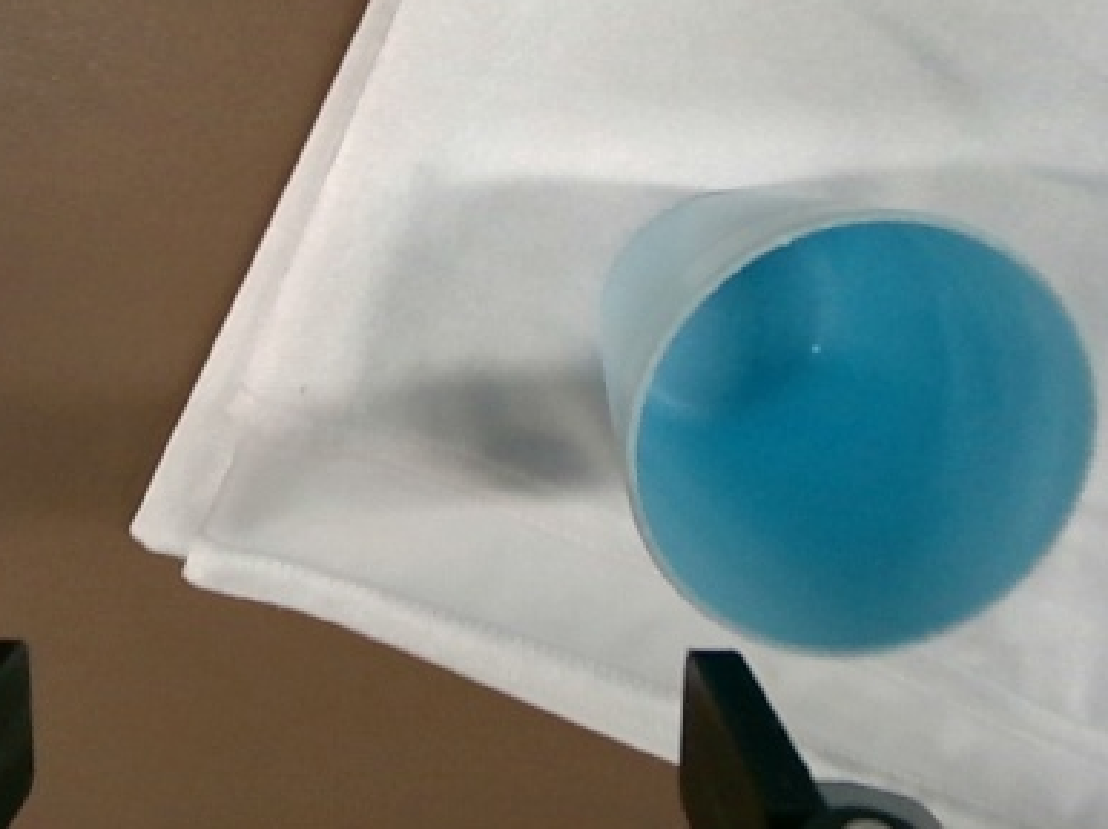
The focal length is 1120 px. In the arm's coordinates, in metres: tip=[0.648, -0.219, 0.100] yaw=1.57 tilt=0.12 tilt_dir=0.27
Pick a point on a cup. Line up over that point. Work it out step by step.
Cup: pixel (851, 388)
Spot straight below the gripper: (370, 459)
Offset right in the picture ~ 0.106 m
Offset up in the picture ~ 0.019 m
Picture right, in the arm's axes = (cos(yaw), sin(yaw)) = (cos(1.57), sin(1.57)) = (0.001, 1.000)
Picture up, in the arm's axes = (-sin(yaw), cos(yaw)) = (-1.000, 0.001)
Move = offset right * picture right + offset up * picture up = 0.106 * (0.001, 1.000) + 0.019 * (-1.000, 0.001) = (-0.019, 0.106) m
Target = tip + move = (0.648, -0.219) + (-0.019, 0.106) = (0.629, -0.113) m
Length of the move = sqrt((-0.019)**2 + 0.106**2) = 0.108 m
Lined up before the move (within 0.02 m)? 0.108 >= 0.02, so no
